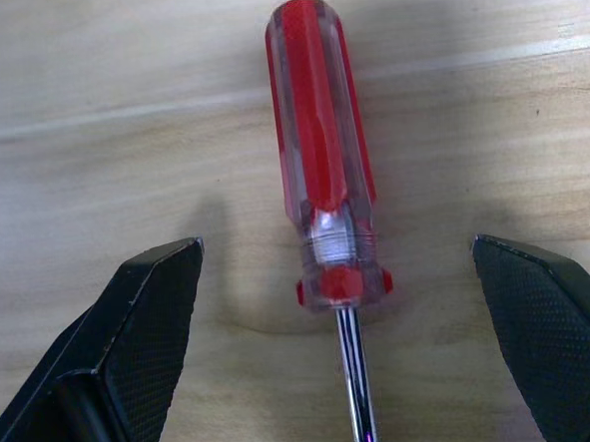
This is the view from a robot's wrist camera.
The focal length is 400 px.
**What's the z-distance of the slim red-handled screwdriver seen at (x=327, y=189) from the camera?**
It's 3.8 in away.

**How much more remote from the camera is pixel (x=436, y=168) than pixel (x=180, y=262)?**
It's 1.1 in farther away.

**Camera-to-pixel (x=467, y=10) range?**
5.1 in or so.

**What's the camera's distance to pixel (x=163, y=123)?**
I'd say 5.4 in.

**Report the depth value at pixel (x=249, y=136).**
Looks like 5.1 in.

